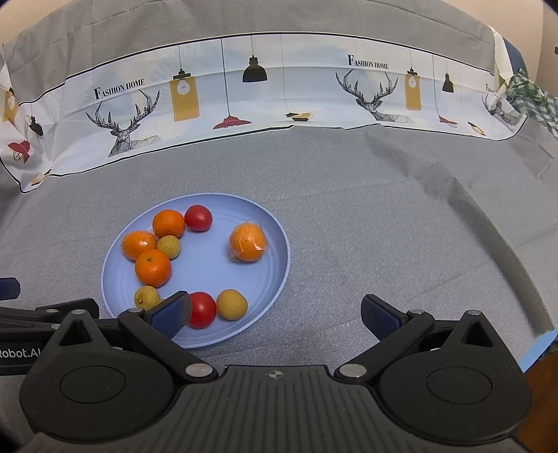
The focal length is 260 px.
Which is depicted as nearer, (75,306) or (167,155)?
(75,306)

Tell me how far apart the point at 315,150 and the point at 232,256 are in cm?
26.0

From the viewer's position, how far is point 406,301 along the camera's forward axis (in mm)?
233

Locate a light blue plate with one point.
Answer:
[276,275]

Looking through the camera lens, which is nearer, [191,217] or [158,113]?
[191,217]

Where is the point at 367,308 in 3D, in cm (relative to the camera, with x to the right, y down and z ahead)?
(4.6, 3.8, 12.3)

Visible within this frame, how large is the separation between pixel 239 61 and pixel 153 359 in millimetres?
612

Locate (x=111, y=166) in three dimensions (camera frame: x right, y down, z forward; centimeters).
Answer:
(-32.1, -13.0, 41.9)

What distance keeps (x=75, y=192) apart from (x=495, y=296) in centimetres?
66.0

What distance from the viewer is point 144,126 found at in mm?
511

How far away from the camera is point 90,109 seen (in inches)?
17.74

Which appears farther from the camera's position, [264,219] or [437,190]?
[437,190]

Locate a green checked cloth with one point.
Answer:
(533, 101)

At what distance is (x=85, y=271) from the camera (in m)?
0.25

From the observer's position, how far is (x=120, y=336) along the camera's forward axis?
76mm

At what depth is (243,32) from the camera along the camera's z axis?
0.46 m

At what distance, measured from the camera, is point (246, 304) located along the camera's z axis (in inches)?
8.48

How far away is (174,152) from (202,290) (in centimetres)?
30.6

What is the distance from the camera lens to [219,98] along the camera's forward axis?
1.757ft
